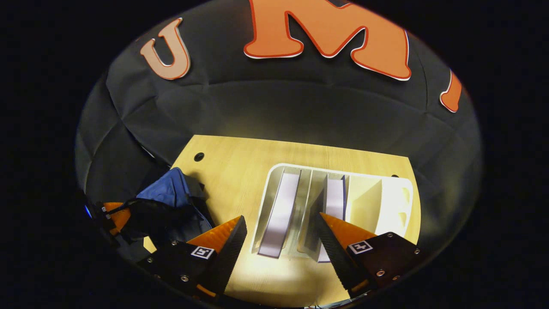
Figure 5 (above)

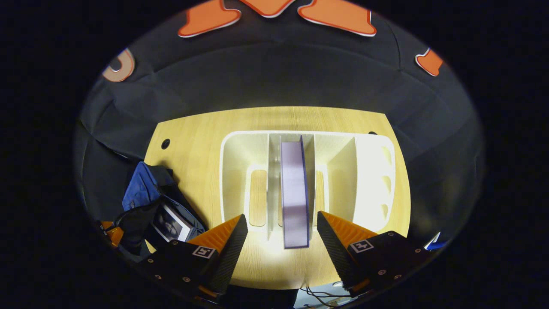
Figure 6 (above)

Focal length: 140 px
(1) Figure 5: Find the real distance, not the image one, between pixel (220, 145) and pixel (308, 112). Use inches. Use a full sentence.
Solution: The distance of pixel (220, 145) from pixel (308, 112) is about 17.4 in.
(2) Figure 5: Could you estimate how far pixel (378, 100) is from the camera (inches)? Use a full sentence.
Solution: As far as I can tell, pixel (378, 100) is 9.8 in from the camera.
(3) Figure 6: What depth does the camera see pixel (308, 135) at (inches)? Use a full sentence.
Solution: The range from the camera to pixel (308, 135) is 9.7 in.
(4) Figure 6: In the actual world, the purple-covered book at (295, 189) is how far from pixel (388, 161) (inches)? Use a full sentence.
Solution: Between the purple-covered book at (295, 189) and pixel (388, 161), the distance is 9.1 in.
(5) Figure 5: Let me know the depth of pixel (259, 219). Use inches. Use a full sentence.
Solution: Pixel (259, 219) is at a depth of 10.5 in.
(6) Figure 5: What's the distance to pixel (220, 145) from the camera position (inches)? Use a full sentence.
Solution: The estimated depth of pixel (220, 145) from the camera is 24.5 in.
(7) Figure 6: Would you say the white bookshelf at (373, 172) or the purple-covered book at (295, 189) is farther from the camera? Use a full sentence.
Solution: When the white bookshelf at (373, 172) and the purple-covered book at (295, 189) are compared by camera distance, the farther is the white bookshelf.
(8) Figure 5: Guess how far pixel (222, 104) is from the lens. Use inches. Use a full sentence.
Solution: The range from the camera to pixel (222, 104) is 15.5 in.
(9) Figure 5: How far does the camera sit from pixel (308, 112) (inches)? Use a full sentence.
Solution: Along the camera's viewing axis, pixel (308, 112) is 15.1 in out.
